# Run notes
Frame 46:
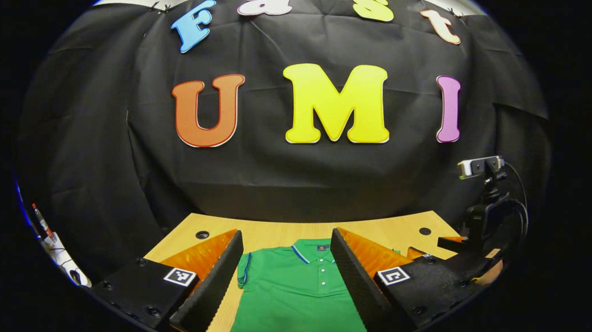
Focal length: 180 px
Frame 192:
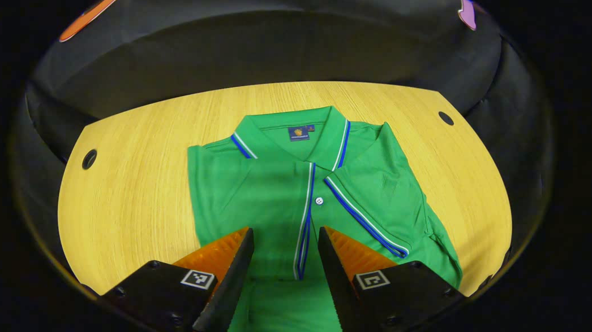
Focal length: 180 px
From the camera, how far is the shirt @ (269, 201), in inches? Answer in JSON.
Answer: {"value_in": 7.4}
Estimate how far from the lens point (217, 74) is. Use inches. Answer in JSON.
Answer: {"value_in": 10.6}
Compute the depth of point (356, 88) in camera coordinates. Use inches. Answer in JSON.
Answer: {"value_in": 13.3}
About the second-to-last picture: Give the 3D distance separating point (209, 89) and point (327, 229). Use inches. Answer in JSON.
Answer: {"value_in": 28.4}
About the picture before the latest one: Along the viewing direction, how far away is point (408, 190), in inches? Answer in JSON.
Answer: {"value_in": 22.9}
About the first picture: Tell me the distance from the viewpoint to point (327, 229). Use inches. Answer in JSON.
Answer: {"value_in": 23.9}
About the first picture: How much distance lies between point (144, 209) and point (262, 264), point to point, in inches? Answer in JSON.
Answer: {"value_in": 24.8}
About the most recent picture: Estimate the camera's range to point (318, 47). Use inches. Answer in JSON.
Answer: {"value_in": 10.2}
